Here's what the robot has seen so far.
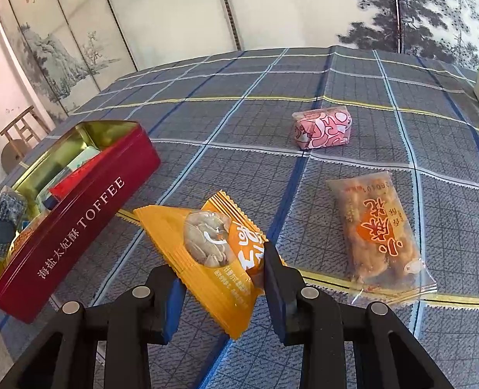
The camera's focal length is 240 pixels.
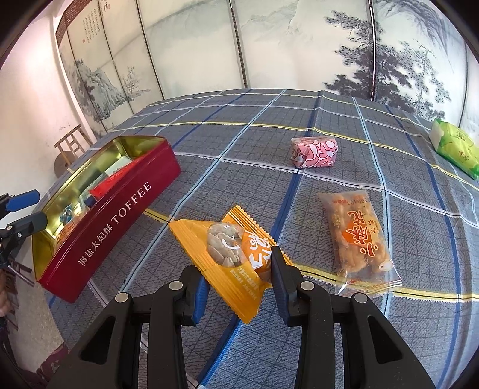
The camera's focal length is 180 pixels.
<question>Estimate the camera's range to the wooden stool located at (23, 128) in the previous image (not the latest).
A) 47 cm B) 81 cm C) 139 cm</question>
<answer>C</answer>
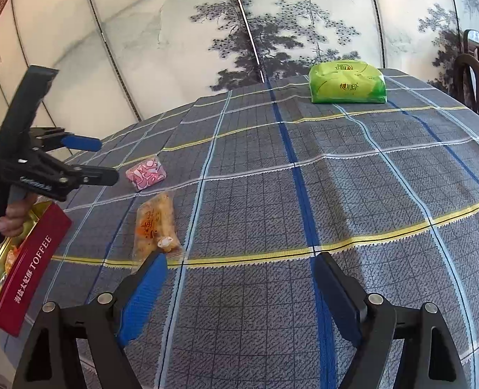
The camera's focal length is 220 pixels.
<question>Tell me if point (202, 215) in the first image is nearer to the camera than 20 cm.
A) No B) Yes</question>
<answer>B</answer>
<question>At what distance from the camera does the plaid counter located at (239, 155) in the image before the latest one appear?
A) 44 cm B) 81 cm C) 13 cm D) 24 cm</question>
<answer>D</answer>
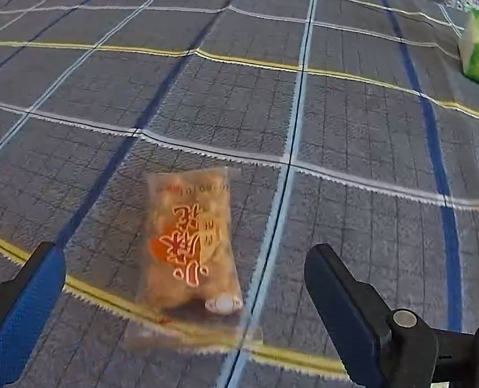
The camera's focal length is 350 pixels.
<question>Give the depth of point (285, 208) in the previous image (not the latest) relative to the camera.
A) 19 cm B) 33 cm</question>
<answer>A</answer>
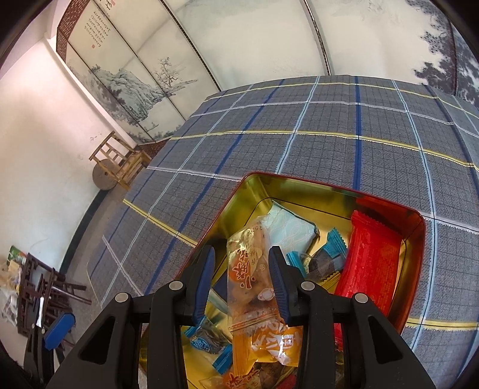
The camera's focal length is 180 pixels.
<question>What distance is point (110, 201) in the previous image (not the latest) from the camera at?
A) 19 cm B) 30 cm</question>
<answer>A</answer>
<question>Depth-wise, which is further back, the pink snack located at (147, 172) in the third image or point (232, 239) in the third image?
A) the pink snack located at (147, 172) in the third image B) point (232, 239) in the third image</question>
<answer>A</answer>
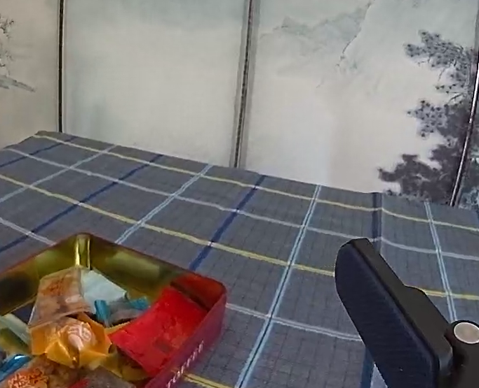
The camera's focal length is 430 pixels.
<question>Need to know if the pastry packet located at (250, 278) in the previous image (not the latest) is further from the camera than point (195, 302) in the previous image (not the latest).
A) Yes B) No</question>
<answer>A</answer>
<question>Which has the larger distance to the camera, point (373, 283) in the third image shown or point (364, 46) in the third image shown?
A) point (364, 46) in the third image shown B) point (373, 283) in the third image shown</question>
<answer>A</answer>
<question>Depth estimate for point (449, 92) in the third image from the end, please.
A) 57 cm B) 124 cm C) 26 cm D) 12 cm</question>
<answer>C</answer>
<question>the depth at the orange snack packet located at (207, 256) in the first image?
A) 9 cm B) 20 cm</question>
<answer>A</answer>
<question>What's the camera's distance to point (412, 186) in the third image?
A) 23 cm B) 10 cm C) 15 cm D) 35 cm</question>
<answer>C</answer>
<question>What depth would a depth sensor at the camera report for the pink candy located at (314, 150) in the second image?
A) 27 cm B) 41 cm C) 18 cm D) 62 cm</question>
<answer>C</answer>
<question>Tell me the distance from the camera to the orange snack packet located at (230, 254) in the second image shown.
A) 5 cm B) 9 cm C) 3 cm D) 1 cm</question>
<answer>B</answer>
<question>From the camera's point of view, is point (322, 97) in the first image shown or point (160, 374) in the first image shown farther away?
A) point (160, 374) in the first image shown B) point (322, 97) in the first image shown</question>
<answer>B</answer>
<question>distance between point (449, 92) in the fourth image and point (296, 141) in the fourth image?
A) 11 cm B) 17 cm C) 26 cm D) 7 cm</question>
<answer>B</answer>
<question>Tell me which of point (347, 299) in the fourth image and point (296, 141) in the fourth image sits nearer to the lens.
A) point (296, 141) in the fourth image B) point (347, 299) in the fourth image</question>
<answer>B</answer>
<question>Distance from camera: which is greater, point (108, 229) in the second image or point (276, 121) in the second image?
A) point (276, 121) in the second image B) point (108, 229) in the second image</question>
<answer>A</answer>
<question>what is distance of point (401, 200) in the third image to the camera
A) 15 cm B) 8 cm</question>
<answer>A</answer>
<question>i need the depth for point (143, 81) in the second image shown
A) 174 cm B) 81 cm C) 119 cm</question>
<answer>B</answer>
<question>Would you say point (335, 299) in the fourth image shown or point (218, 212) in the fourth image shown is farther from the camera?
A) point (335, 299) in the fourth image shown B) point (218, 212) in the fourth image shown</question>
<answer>B</answer>
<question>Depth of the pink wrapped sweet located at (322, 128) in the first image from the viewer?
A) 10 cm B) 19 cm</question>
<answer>B</answer>
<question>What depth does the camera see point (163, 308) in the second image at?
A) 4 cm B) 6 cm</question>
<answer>B</answer>
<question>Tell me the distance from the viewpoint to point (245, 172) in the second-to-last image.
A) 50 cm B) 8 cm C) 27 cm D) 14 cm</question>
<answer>C</answer>
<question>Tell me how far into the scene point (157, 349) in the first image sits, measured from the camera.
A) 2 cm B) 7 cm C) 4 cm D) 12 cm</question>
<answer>D</answer>
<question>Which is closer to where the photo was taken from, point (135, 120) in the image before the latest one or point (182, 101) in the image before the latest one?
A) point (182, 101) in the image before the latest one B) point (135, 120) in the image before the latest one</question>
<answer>A</answer>
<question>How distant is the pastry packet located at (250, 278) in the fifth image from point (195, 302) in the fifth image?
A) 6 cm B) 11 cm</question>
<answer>A</answer>
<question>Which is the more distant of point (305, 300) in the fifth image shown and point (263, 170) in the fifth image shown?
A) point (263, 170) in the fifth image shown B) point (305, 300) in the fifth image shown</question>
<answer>A</answer>
